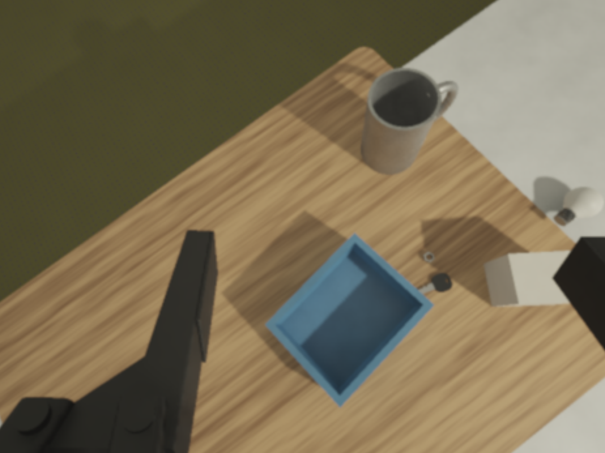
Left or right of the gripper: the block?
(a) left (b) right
(b)
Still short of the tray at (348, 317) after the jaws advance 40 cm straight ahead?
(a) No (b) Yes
(a)
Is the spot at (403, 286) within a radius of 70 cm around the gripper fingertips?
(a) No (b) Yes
(b)
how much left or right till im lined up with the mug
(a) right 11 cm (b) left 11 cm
(a)
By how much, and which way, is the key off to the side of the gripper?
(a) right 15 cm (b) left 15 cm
(a)
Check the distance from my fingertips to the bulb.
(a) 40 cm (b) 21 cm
(a)
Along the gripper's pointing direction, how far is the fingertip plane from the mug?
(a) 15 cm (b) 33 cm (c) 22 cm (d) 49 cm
(b)
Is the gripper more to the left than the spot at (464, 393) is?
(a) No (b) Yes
(b)
